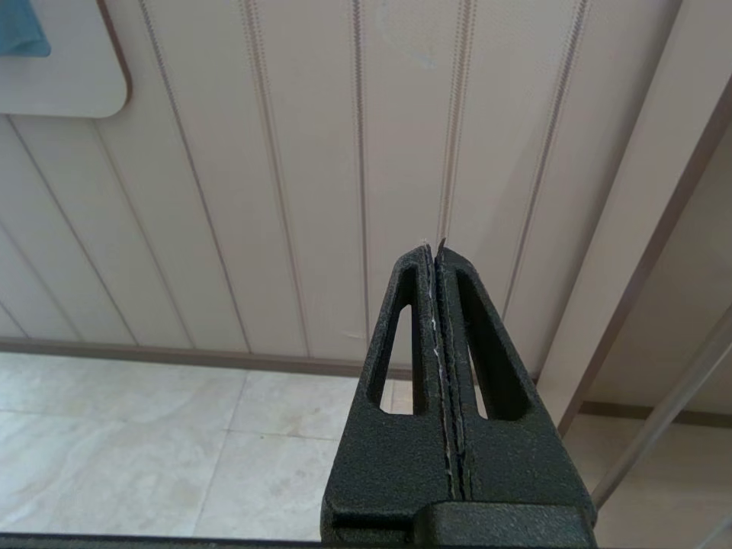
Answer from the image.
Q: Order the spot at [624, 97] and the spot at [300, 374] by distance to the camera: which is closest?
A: the spot at [624, 97]
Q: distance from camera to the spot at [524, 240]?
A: 72.7 centimeters
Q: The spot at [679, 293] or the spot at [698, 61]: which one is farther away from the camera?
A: the spot at [679, 293]
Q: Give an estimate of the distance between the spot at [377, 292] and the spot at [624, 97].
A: 46.4 centimeters
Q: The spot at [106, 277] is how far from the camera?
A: 87.9 centimeters
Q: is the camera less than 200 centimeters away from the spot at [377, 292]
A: yep
